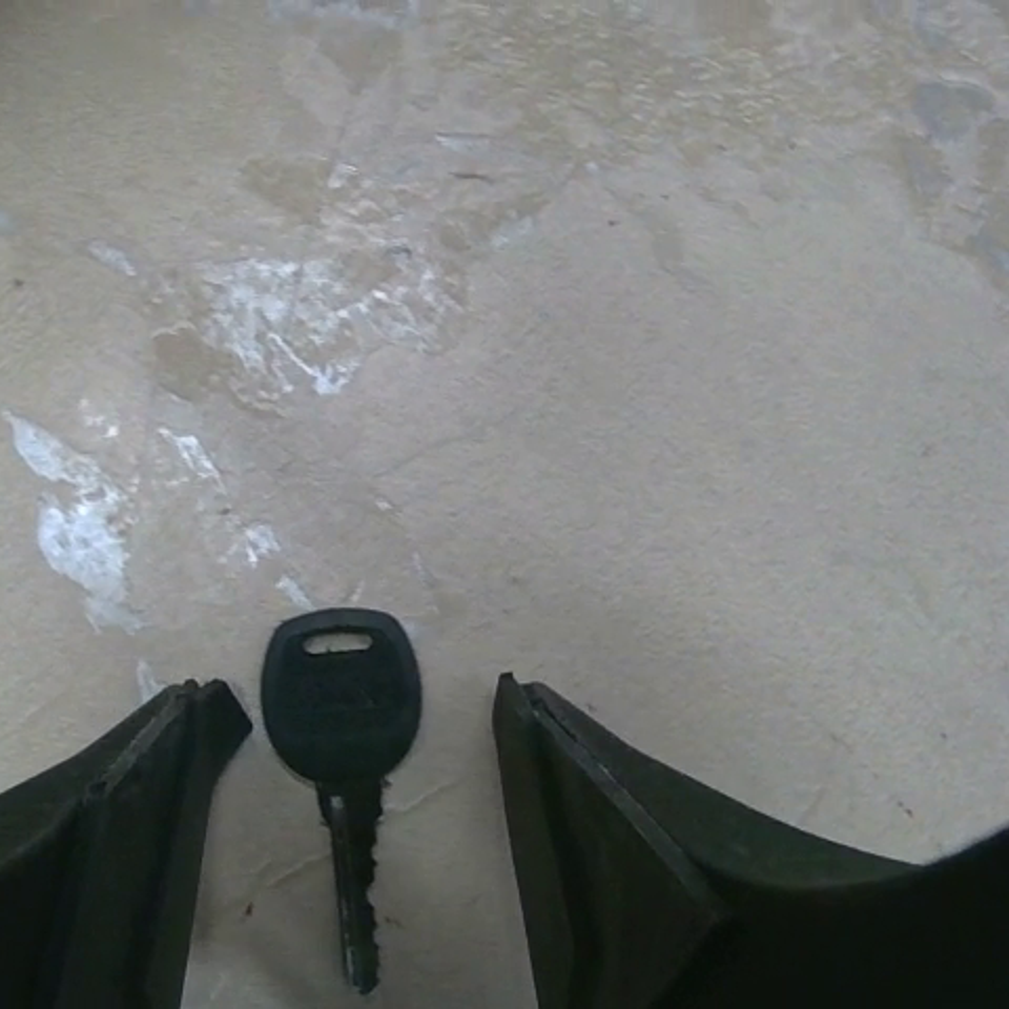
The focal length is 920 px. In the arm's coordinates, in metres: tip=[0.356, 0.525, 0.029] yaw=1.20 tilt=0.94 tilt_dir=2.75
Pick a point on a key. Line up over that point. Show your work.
Key: at (343, 673)
Spot straight below the gripper: (357, 677)
Offset right in the picture ~ -0.003 m
Offset up in the picture ~ 0.001 m
Picture right, in the arm's axes = (cos(yaw), sin(yaw)) = (cos(1.20), sin(1.20)) = (0.362, 0.932)
Picture up, in the arm's axes = (-sin(yaw), cos(yaw)) = (-0.932, 0.362)
Move = offset right * picture right + offset up * picture up = -0.003 * (0.362, 0.932) + 0.001 * (-0.932, 0.362) = (-0.002, -0.002) m
Target = tip + move = (0.356, 0.525) + (-0.002, -0.002) = (0.354, 0.523) m
Distance to move = sqrt((-0.002)**2 + (-0.002)**2) = 0.003 m
Lined up before moving (within 0.02 m)? 0.003 < 0.02, so yes
